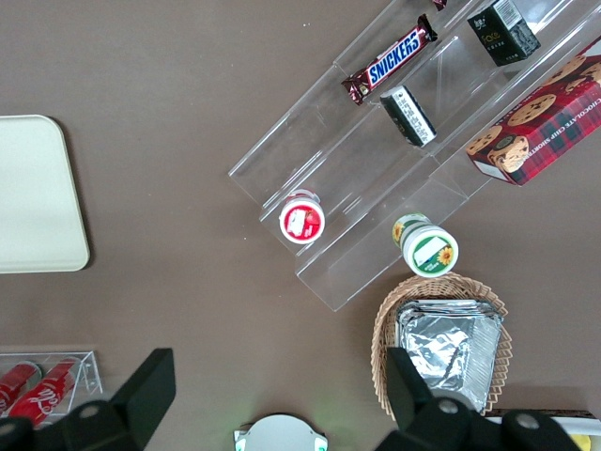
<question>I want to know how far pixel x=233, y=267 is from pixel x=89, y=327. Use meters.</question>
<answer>0.282 m.</answer>
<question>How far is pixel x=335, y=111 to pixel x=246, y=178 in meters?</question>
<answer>0.170 m.</answer>
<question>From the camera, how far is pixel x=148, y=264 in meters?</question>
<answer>0.621 m.</answer>
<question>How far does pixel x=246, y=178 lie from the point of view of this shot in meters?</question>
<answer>0.579 m.</answer>
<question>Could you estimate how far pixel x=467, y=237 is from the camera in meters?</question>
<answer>0.604 m.</answer>
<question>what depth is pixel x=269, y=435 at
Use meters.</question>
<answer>0.683 m.</answer>
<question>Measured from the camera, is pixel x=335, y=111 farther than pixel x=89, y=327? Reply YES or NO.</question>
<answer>NO.</answer>
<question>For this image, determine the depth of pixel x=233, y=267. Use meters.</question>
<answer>0.622 m.</answer>
